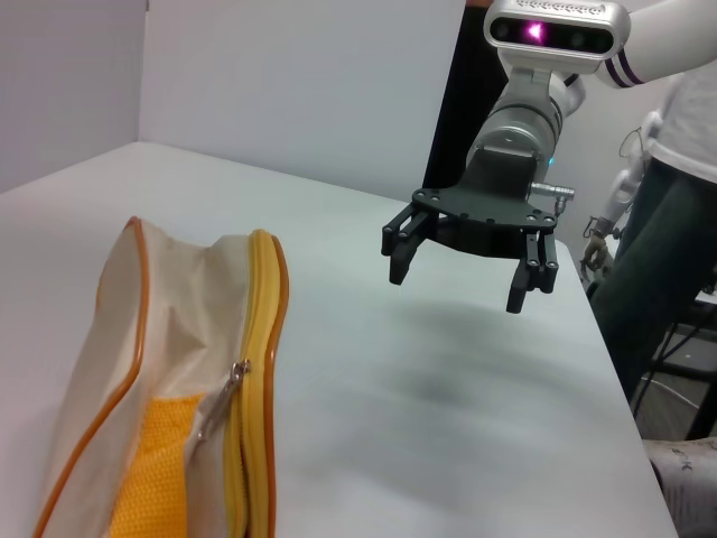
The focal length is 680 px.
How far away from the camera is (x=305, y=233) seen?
0.742m

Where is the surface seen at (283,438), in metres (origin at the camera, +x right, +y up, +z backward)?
(-0.040, -0.101, -0.414)

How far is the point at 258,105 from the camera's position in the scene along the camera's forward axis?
0.930 metres

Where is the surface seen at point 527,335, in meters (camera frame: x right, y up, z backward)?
(0.156, -0.056, -0.607)

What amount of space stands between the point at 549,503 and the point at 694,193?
2.972 ft

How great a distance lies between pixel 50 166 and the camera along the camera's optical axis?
29.92 inches

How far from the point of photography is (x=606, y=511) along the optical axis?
40.8cm

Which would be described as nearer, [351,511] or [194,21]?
[351,511]

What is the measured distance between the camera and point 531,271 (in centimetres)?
34.4

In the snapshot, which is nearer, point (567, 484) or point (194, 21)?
point (567, 484)

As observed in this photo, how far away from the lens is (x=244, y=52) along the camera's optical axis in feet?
2.981

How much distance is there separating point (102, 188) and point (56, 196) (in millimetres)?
57

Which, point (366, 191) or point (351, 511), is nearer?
point (351, 511)

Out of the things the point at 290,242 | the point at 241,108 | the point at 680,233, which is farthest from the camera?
the point at 680,233

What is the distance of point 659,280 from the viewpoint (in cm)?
120.4

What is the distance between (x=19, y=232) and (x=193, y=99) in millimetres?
391

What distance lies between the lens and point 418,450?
42.8 centimetres

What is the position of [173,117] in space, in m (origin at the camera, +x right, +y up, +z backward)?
(-0.245, 0.214, -0.946)

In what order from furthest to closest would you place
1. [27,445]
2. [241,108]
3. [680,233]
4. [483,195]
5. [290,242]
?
[680,233], [241,108], [290,242], [483,195], [27,445]

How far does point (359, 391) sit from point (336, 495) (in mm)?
107

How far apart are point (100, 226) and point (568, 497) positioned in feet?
1.556

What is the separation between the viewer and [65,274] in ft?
1.816

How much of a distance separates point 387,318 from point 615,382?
19.2cm
